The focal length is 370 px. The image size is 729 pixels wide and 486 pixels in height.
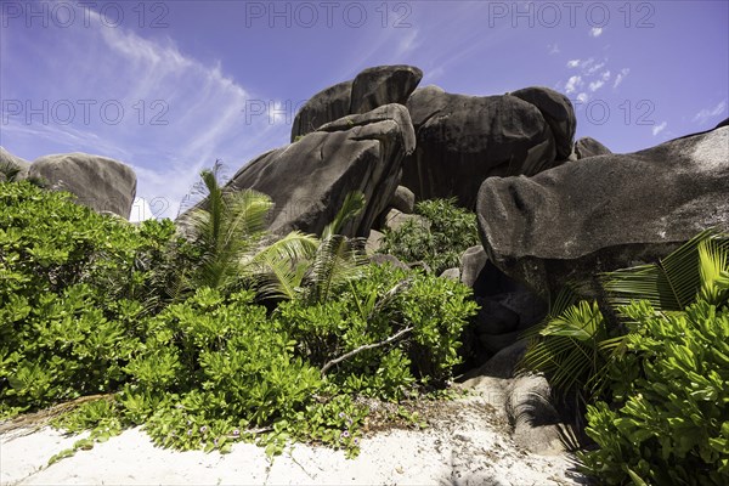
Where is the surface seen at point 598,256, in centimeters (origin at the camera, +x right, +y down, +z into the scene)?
(299, 18, 476)

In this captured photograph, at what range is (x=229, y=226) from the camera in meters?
6.69

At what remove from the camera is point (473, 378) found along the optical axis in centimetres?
605

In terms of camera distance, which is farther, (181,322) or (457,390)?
(457,390)

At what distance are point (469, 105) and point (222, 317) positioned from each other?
64.0 ft

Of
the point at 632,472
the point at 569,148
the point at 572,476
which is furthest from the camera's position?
the point at 569,148

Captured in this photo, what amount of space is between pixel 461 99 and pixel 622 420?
20920 millimetres

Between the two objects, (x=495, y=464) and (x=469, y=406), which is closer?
(x=495, y=464)

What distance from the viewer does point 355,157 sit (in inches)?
440

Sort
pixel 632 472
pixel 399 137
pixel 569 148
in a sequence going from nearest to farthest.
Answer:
pixel 632 472 → pixel 399 137 → pixel 569 148

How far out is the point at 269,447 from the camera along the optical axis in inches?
132

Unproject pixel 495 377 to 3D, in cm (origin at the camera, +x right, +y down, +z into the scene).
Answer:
(204, 210, 582)

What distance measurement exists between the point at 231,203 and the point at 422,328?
4337 mm

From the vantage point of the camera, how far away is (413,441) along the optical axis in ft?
12.7

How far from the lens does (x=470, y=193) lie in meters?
20.4

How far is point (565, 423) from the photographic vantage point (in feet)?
14.1

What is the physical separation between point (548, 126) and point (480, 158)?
165 inches

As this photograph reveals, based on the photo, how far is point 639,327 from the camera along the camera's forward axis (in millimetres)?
3191

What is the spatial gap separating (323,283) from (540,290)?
3.17 meters

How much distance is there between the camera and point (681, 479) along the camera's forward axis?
2506 mm

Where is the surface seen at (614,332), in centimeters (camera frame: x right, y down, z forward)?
(278, 99, 415)

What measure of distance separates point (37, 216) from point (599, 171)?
7.73 m

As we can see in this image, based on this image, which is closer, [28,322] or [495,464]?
[495,464]
